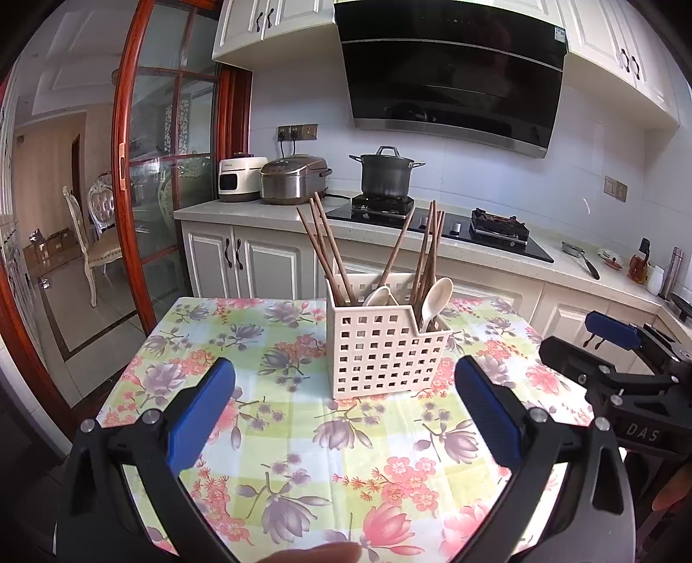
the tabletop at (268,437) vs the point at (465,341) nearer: tabletop at (268,437)
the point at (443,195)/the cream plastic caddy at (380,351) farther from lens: point at (443,195)
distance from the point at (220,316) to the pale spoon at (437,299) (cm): 40
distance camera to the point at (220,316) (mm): 493
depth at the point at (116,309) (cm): 166
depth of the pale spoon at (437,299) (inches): 13
